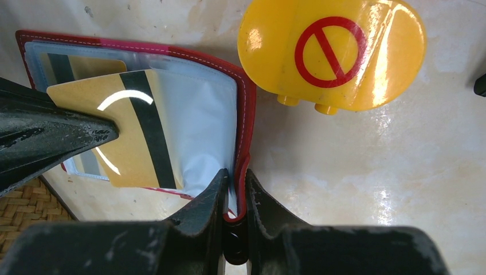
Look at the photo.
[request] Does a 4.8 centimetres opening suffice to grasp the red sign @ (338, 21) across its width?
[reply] Yes
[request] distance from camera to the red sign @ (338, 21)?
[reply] 8.1 centimetres
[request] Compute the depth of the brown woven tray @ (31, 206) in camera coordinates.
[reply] 20.2 centimetres
